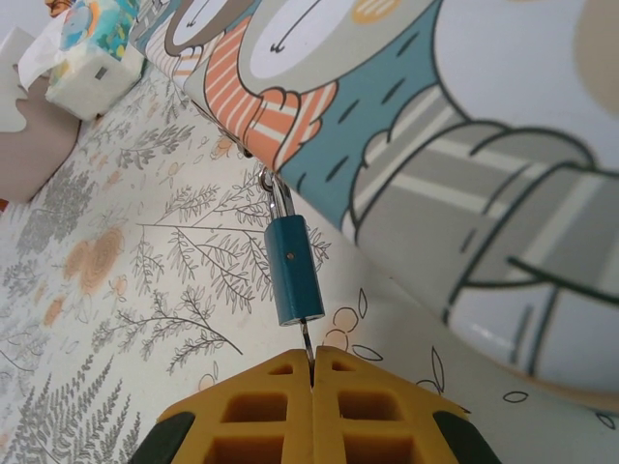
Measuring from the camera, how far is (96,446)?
170mm

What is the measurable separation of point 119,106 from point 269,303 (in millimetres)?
324

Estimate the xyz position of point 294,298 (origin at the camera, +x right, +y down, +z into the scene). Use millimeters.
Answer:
(-4, 15, 87)

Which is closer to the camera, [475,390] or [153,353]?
[475,390]

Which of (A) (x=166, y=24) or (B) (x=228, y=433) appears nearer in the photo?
(B) (x=228, y=433)

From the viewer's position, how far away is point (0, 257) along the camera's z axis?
41.1 centimetres

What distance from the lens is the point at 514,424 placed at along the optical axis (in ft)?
0.271

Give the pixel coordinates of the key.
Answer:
[306,341]

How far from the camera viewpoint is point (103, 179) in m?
0.312

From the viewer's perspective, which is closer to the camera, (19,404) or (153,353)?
(153,353)

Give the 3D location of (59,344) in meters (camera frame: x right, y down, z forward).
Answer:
(-0.156, 0.071, 0.235)

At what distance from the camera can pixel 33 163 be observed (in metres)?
0.399

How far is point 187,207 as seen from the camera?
0.209m

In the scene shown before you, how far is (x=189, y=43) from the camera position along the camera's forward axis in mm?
93

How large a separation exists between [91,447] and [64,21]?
38.9 centimetres

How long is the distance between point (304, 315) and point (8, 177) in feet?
1.494

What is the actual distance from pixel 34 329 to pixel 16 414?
6.0cm

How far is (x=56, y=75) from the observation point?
1.150 ft
